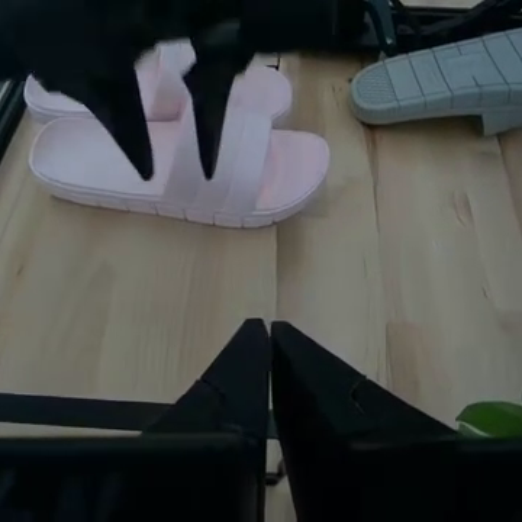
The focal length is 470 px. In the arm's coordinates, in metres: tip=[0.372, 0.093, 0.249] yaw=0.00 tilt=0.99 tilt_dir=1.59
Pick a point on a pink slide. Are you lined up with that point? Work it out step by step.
Pink slide: pixel (273, 164)
Where the gripper would land if lowered straight down: (255, 518)
Offset right in the image ≈ 0.023 m
Offset up in the image ≈ 0.251 m
Image right, in the arm's axes = (cos(yaw), sin(yaw)) = (cos(0.00), sin(0.00)) = (1.000, 0.000)
Image up, in the arm's axes = (-sin(yaw), cos(yaw)) = (0.000, 1.000)
Move = offset right × image right + offset up × image up = 0.023 × (1.000, 0.000) + 0.251 × (0.000, 1.000) = (0.023, 0.251) m
Goal = tip + move = (0.372, 0.093) + (0.023, 0.251) = (0.395, 0.344) m
Length of the move = √(0.023² + 0.251²) = 0.252 m
Lined up (within 0.02 m)? 0.252 ≥ 0.02, so no
